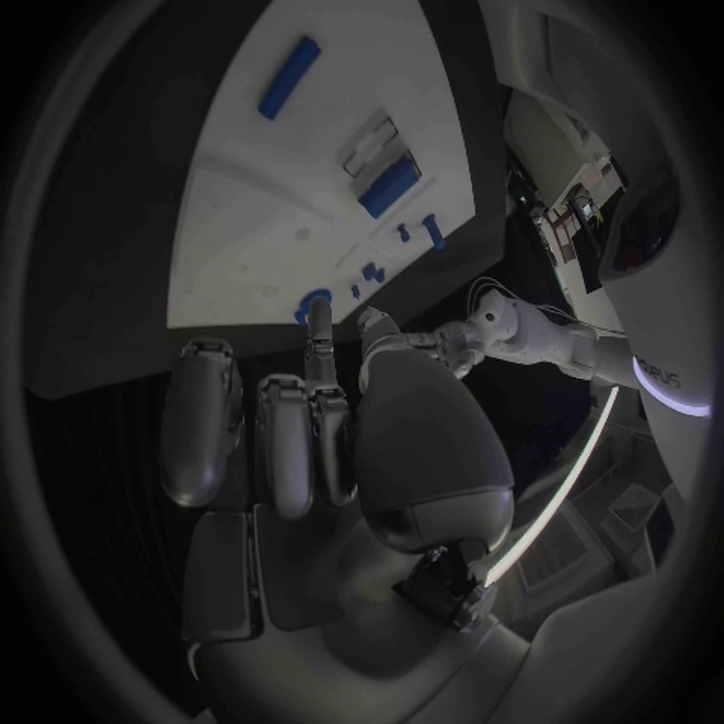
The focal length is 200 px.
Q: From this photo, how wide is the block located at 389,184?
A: Roughly 2.5 cm.
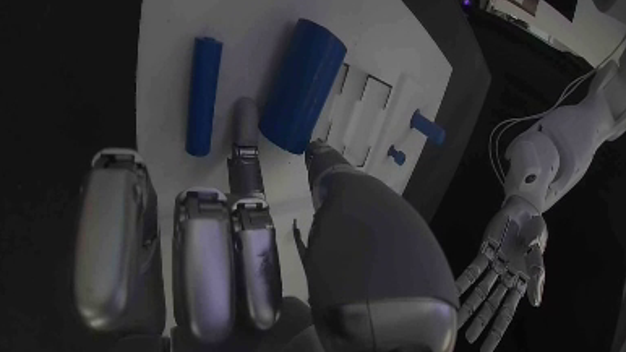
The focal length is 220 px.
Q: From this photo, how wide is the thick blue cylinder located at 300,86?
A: Roughly 3.2 cm.
